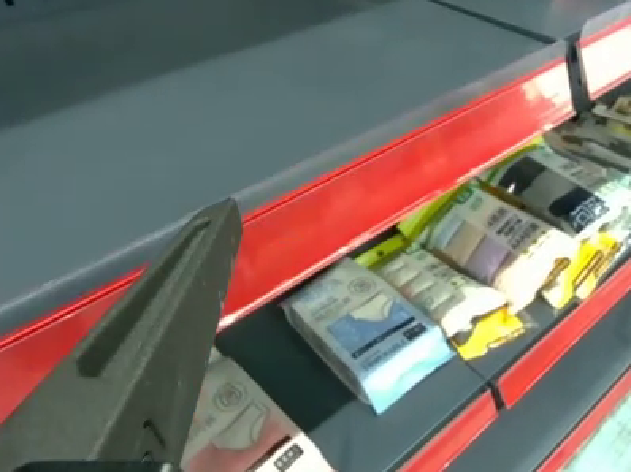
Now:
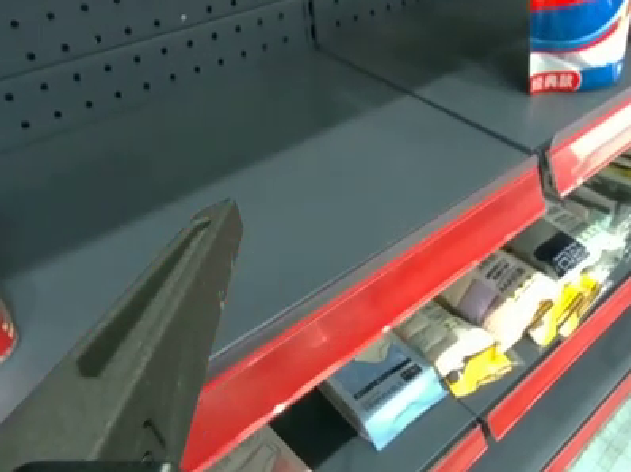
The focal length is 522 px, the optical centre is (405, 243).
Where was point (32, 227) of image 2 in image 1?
out of view
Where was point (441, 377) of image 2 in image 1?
[447, 338]
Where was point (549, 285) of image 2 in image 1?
[565, 242]
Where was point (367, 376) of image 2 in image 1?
[367, 334]
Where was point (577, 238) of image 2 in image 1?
[596, 192]
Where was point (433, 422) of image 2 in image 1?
[439, 384]
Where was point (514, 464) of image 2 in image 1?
[523, 444]
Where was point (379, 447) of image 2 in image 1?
[379, 411]
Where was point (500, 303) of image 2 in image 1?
[512, 260]
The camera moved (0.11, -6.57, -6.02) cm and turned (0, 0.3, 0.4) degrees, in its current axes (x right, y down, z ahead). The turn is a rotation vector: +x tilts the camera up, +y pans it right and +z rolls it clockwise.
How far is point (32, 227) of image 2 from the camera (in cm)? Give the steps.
Match in image 1: out of view, so can't triangulate
Depth ≈ 36.1 cm
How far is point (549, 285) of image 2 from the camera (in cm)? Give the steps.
Match in image 1: (565, 242)
Lens distortion: small
Without the rotation = (565, 242) rotated by (0, -0.3, -0.4) degrees = (562, 241)
Disparity in y = 241 - 285 = -44 px
Pixels from centre = 241 - 243 = -2 px
Depth = (focal length · move down - pixels from centre · move ahead) / disparity = (522 · (-6.57) - (-2) · (-6.02)) / (-44) = (-3429.54 - 12.04) / (-44) = -3441.58 / (-44) = 78.2 cm
